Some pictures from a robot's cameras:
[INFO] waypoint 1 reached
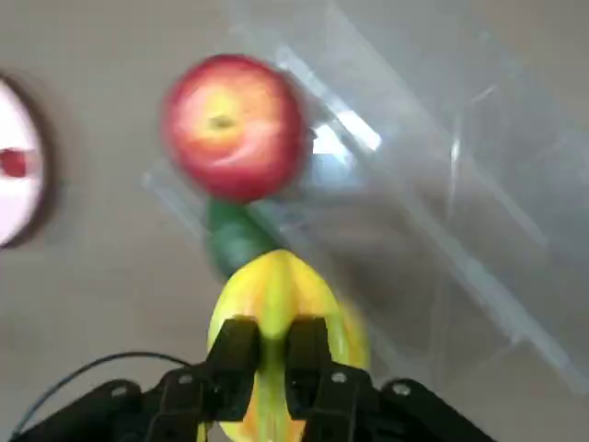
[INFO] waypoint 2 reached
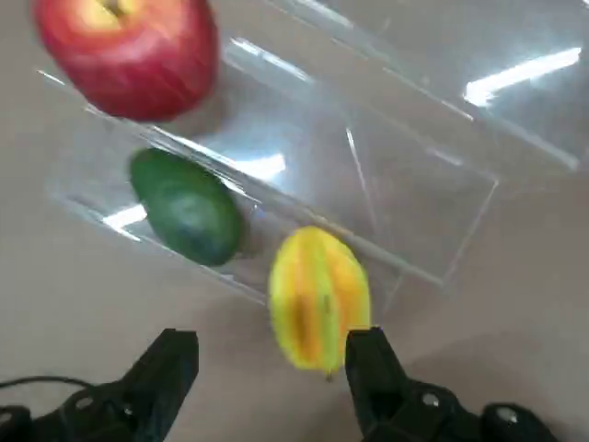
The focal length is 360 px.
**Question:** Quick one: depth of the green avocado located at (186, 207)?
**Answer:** It's roughly 229mm from the lens.

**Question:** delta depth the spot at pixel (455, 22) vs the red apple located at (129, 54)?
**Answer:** About 170mm.

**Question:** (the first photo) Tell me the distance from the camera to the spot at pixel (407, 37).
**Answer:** It's 301mm away.

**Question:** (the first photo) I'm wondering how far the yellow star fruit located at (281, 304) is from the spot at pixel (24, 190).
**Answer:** Approximately 368mm.

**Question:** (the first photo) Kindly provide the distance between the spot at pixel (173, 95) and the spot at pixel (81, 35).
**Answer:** 254mm

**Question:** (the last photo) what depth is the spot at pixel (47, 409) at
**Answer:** Approximately 313mm.

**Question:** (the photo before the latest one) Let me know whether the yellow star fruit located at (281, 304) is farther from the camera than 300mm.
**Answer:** No

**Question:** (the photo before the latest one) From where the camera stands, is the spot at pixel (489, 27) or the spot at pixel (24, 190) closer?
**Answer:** The spot at pixel (489, 27), I think.

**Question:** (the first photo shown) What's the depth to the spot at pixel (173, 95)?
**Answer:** Depth: 181mm.

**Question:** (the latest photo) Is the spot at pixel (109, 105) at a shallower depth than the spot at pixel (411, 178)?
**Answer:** Yes

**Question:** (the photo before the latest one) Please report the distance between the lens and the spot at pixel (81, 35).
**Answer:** About 347mm.

